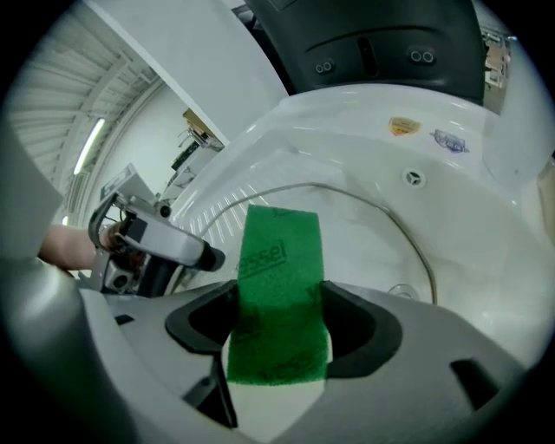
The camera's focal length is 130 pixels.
**Can you tell how far the surface at (268,228) is from the camera in inches? Leave out the unit.**
4.3

**Is the surface at (377,147) or is the green-and-yellow rectangular sponge at (280,278) the farther one from the camera?**
surface at (377,147)

**What's the length of the vector from the surface at (268,228) to the green-and-yellow rectangular sponge at (280,278) in inches? Leave out the unit.**
1.6

**What's the distance to the surface at (361,182) from the camera position in inches? Leave out the unit.**
6.7

**Tell me the distance between the camera and the surface at (202,208). Give it in inches. Leave out the unit.**
10.3

